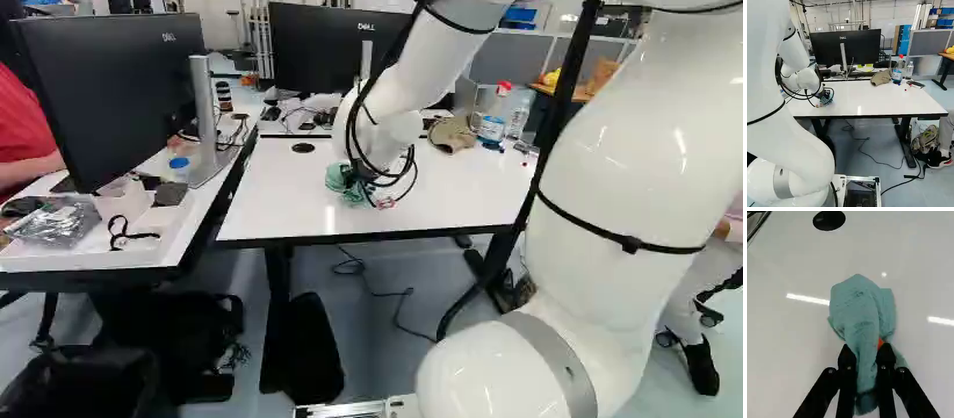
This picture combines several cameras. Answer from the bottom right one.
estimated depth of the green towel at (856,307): 15.0 centimeters
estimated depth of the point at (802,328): 22.2 centimeters
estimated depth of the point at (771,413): 17.4 centimeters
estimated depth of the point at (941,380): 15.8 centimeters
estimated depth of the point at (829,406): 16.7 centimeters
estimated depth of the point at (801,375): 19.0 centimeters
